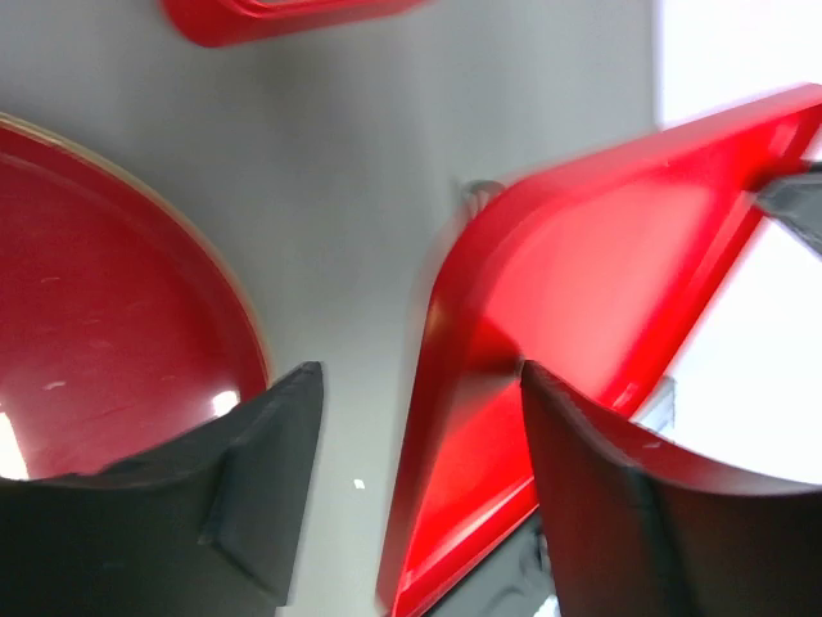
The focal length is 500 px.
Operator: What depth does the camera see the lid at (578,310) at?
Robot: The lid at (578,310) is at a depth of 17.1 cm.
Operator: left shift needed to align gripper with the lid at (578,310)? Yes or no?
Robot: No.
